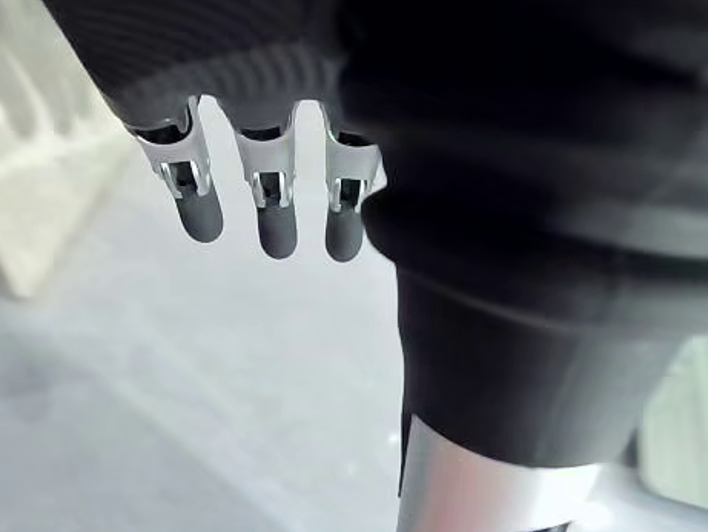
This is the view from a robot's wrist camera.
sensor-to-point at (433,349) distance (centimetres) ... 6.4
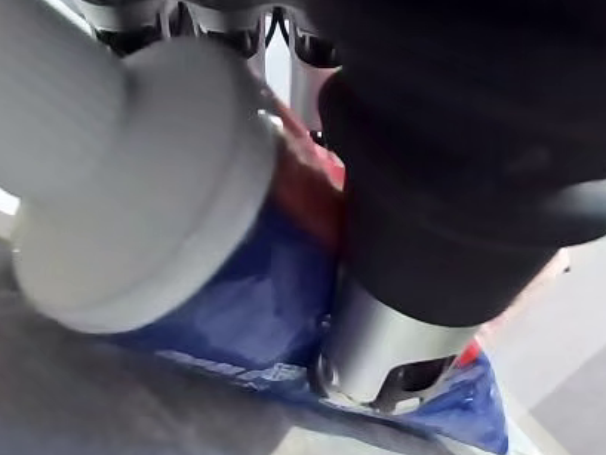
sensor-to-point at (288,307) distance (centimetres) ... 7.8
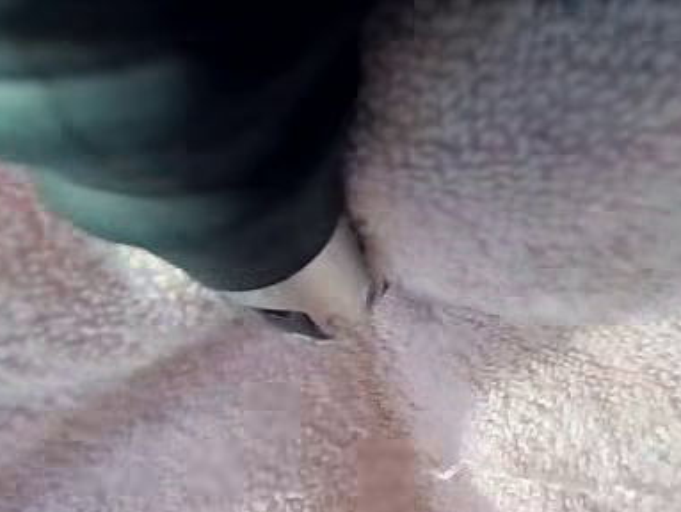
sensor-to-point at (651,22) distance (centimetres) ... 9.4
